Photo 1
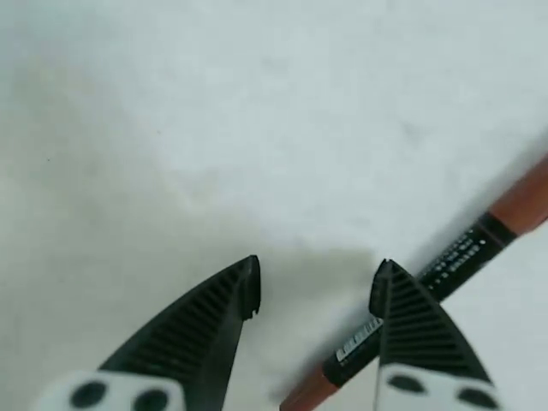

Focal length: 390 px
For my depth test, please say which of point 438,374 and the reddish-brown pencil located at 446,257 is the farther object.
reddish-brown pencil located at 446,257
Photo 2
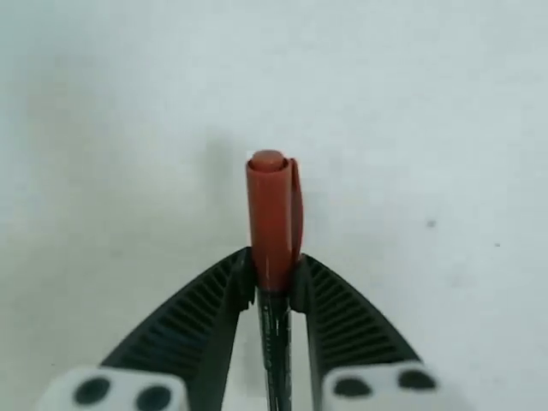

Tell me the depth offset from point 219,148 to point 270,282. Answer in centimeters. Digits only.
-2.3
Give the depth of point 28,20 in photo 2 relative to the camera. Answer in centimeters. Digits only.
13.2
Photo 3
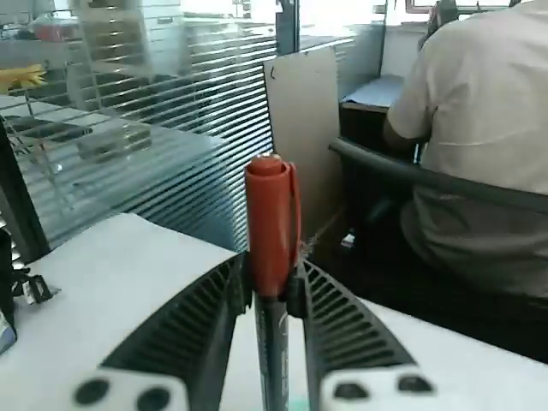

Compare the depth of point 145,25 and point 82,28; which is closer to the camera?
point 82,28
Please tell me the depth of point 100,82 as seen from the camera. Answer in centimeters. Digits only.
70.1
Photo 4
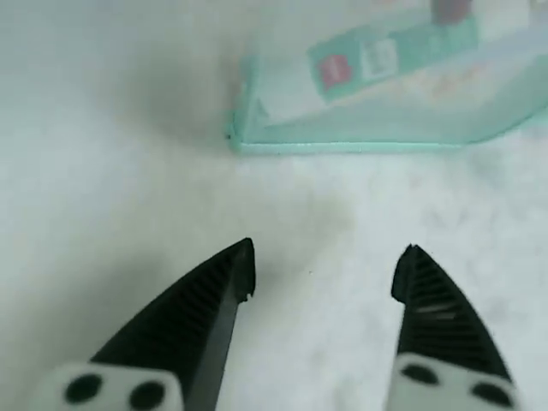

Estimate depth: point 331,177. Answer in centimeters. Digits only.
20.2
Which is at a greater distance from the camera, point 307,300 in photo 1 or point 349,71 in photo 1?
point 307,300 in photo 1
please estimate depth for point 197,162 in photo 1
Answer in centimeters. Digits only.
14.0
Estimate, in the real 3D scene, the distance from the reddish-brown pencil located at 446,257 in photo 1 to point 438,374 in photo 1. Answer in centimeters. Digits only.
6.0
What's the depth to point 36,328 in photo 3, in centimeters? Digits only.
52.0
